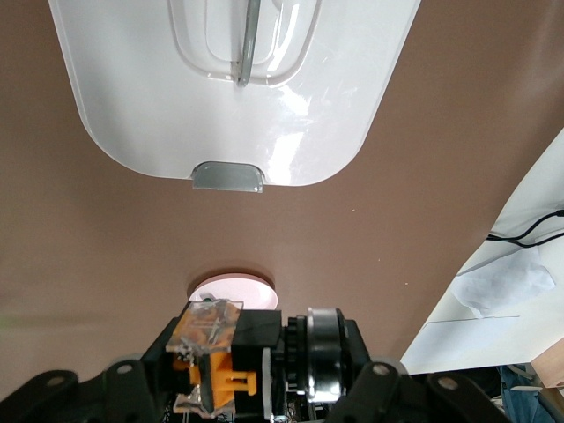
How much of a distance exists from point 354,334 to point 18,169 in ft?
1.648

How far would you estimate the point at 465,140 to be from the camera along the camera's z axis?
50.7 centimetres

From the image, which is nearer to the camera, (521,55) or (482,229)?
(521,55)

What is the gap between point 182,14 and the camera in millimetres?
219

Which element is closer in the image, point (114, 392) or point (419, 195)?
point (114, 392)

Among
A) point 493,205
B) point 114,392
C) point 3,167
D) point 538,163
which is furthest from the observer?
point 493,205

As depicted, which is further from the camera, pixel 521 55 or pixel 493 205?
pixel 493 205

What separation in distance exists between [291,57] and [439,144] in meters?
0.345

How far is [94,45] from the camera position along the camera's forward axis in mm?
223

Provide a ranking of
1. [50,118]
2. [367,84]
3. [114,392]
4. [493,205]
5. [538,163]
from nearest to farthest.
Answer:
[114,392], [367,84], [50,118], [538,163], [493,205]

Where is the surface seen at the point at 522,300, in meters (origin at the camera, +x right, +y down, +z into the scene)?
(0.617, 0.220, 0.880)

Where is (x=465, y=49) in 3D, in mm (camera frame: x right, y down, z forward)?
(219, -201, 410)

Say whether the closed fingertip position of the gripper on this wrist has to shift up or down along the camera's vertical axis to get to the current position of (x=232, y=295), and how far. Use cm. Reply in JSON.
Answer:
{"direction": "down", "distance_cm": 9.9}

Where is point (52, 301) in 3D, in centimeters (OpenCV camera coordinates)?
(-44.8, 16.7, 65.3)

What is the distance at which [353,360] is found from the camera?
12.0 centimetres

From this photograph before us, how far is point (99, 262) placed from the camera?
0.593 m

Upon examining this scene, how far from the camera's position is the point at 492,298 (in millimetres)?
854

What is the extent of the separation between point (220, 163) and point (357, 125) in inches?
4.82

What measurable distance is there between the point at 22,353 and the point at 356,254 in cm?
78.0

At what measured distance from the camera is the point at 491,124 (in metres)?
0.492

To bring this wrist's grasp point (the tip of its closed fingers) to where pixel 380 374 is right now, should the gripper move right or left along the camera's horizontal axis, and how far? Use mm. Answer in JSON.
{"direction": "right", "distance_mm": 41}

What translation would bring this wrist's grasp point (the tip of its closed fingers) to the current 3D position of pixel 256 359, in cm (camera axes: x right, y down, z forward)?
(0.1, -1.2, -4.7)

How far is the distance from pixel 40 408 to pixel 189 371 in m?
0.044

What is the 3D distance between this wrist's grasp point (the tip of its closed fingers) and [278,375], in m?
0.046

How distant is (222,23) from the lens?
0.225 metres

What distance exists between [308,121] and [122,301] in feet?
1.914

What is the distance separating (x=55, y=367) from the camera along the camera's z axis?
83.6 cm
